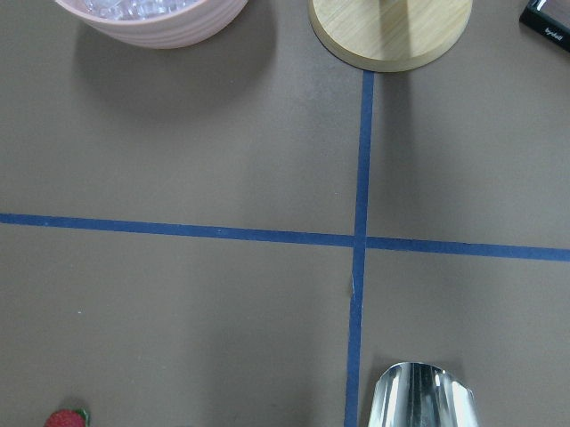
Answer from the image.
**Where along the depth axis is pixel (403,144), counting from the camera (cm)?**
36.5 centimeters

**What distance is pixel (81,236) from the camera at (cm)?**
37.9 centimeters

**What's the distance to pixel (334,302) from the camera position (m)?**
0.347 meters

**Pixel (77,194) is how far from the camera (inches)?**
15.2 inches

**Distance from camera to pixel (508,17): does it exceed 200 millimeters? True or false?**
true

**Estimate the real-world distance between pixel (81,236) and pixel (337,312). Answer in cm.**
24.2 centimeters

